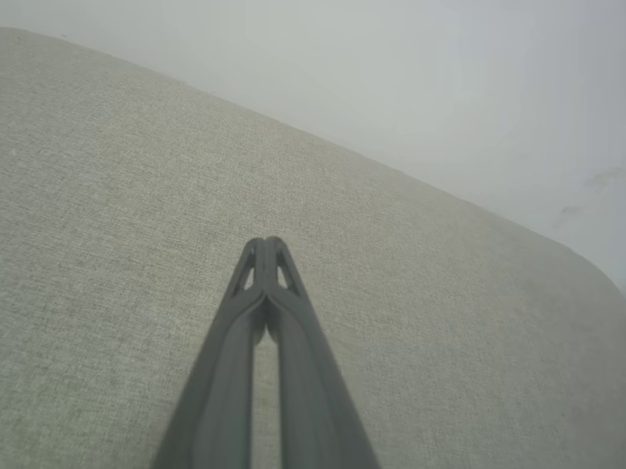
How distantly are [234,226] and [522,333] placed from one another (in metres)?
0.291

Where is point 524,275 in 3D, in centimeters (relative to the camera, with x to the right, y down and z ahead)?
(25.6, 4.9, 41.5)

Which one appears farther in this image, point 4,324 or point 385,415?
point 385,415

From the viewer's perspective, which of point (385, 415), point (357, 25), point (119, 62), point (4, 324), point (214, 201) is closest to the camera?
point (4, 324)

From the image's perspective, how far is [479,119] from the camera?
2.081ft

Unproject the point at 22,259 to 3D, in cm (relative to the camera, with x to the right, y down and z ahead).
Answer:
(-16.1, 1.4, 15.9)

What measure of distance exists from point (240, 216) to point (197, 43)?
16.99 inches

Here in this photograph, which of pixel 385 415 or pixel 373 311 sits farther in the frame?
pixel 373 311

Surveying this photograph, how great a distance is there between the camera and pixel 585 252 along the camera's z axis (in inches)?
34.44

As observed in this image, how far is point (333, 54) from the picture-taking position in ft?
1.786

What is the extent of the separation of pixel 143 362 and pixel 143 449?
0.039 metres

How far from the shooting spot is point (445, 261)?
35.2 centimetres

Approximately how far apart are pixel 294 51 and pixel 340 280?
17.70 inches

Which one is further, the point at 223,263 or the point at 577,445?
the point at 577,445

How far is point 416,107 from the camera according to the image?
61.4cm

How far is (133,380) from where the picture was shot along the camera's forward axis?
15.2cm

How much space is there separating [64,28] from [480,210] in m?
0.756

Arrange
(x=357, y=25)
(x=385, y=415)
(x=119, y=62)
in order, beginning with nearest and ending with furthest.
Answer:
(x=385, y=415), (x=119, y=62), (x=357, y=25)

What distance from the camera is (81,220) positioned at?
0.190m

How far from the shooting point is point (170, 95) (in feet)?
1.174

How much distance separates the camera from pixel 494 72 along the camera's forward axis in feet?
1.895

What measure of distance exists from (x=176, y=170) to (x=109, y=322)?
143 millimetres

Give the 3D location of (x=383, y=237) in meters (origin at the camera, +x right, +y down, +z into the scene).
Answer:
(0.070, 0.003, 0.331)
